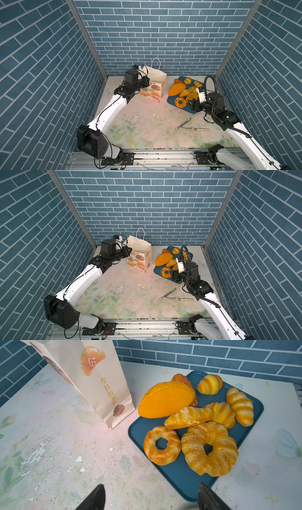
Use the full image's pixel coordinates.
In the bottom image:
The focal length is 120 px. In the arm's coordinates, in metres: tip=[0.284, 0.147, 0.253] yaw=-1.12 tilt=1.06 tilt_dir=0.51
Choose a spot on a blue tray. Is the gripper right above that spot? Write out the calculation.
Blue tray: at (179, 478)
Going straight down, the gripper lands at: (158, 501)
Offset right in the picture ≈ 0.054 m
Offset up in the picture ≈ 0.045 m
Picture right, in the arm's axes = (cos(yaw), sin(yaw)) = (cos(-1.12), sin(-1.12)) = (0.436, -0.900)
Picture up, in the arm's axes = (-sin(yaw), cos(yaw)) = (0.900, 0.436)
Move = offset right × picture right + offset up × picture up = 0.054 × (0.436, -0.900) + 0.045 × (0.900, 0.436) = (0.064, -0.029) m
New position = tip + move = (0.284, 0.147) + (0.064, -0.029) = (0.348, 0.118) m
Length of the move = √(0.064² + (-0.029)²) = 0.070 m
Lined up (within 0.02 m)? 0.070 ≥ 0.02, so no
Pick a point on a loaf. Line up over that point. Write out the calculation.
Loaf: at (166, 400)
Going straight down, the gripper lands at: (158, 501)
Offset right in the picture ≈ 0.038 m
Offset up in the picture ≈ 0.236 m
Picture right, in the arm's axes = (cos(yaw), sin(yaw)) = (cos(-1.12), sin(-1.12)) = (0.436, -0.900)
Picture up, in the arm's axes = (-sin(yaw), cos(yaw)) = (0.900, 0.436)
Move = offset right × picture right + offset up × picture up = 0.038 × (0.436, -0.900) + 0.236 × (0.900, 0.436) = (0.229, 0.069) m
New position = tip + move = (0.284, 0.147) + (0.229, 0.069) = (0.513, 0.216) m
Length of the move = √(0.229² + 0.069²) = 0.239 m
Lined up to begin with (within 0.02 m)? 0.239 ≥ 0.02, so no
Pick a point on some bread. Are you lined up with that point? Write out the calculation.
Bread: at (209, 449)
Going straight down, the gripper lands at: (158, 501)
Offset right in the picture ≈ 0.148 m
Offset up in the picture ≈ 0.114 m
Picture right, in the arm's axes = (cos(yaw), sin(yaw)) = (cos(-1.12), sin(-1.12)) = (0.436, -0.900)
Picture up, in the arm's axes = (-sin(yaw), cos(yaw)) = (0.900, 0.436)
Move = offset right × picture right + offset up × picture up = 0.148 × (0.436, -0.900) + 0.114 × (0.900, 0.436) = (0.167, -0.083) m
New position = tip + move = (0.284, 0.147) + (0.167, -0.083) = (0.451, 0.064) m
Length of the move = √(0.167² + (-0.083)²) = 0.186 m
Lined up (within 0.02 m)? 0.186 ≥ 0.02, so no
